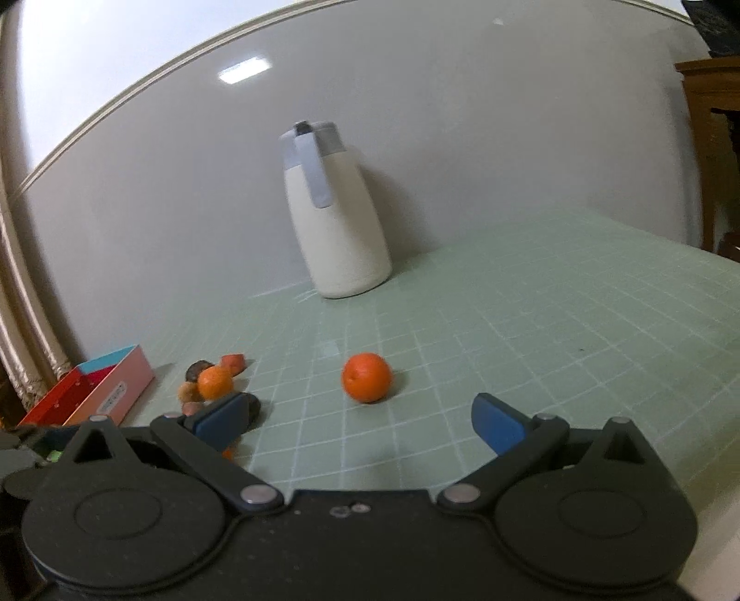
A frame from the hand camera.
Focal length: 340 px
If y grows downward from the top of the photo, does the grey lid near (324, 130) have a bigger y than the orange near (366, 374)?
No

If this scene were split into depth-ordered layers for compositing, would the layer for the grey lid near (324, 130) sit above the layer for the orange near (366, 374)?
No

